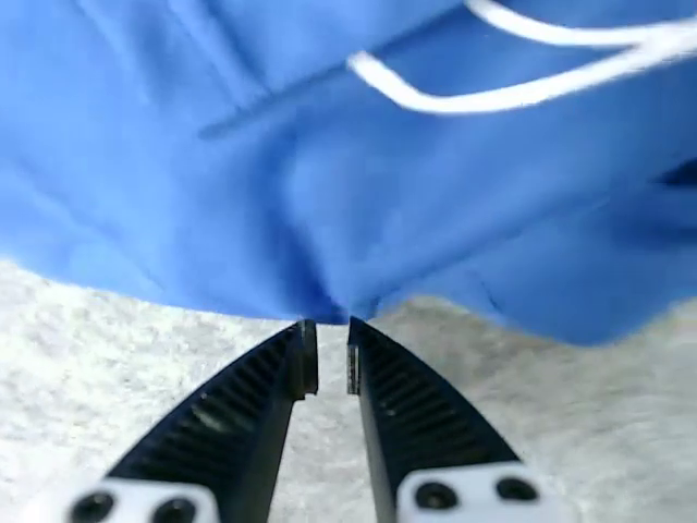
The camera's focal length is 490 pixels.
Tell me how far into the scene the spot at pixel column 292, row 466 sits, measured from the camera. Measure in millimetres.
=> roughly 174 millimetres
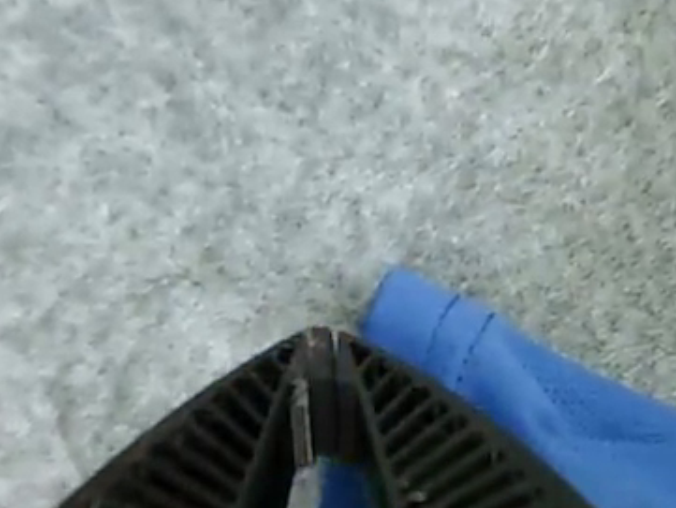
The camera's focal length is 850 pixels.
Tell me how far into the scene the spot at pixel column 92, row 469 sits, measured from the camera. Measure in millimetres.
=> roughly 132 millimetres
